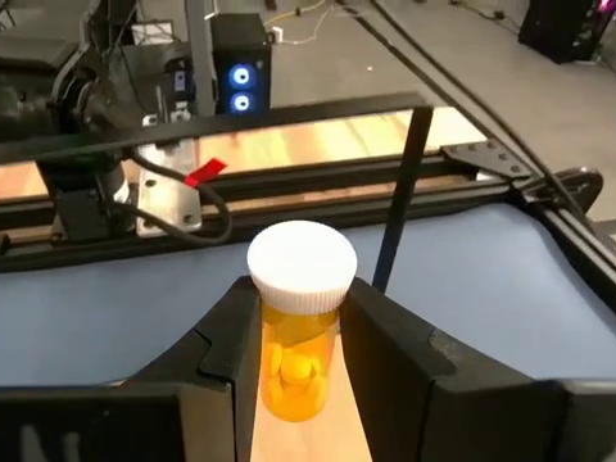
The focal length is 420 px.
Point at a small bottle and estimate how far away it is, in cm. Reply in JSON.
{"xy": [300, 252], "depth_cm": 10.3}
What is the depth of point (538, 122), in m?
2.074
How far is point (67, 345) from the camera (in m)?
0.270
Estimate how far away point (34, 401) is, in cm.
3.3
